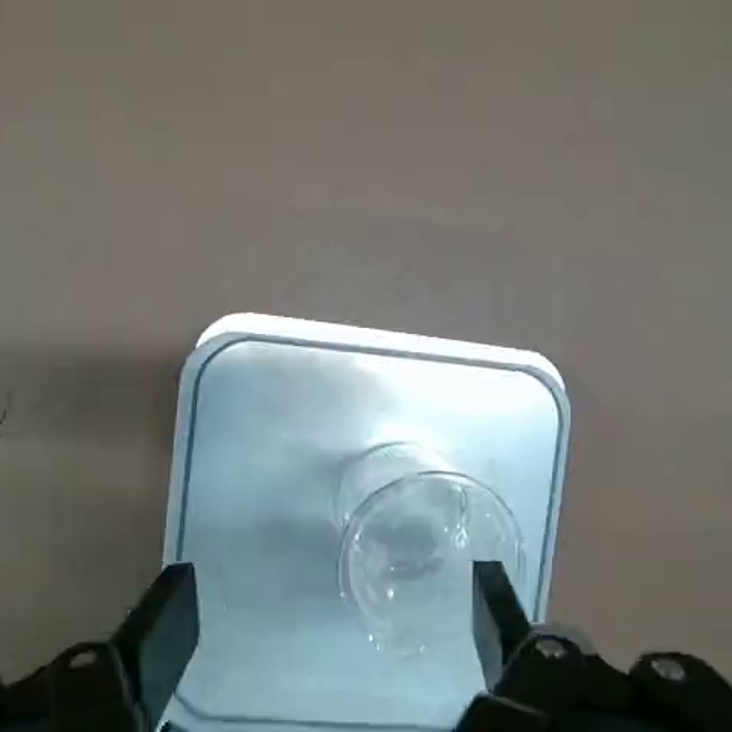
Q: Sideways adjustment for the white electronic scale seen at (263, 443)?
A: About 3.0 centimeters to the left, I think.
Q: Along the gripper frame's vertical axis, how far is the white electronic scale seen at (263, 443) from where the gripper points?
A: Shift 2.2 centimeters up to line up.
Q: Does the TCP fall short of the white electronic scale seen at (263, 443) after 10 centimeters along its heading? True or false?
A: false
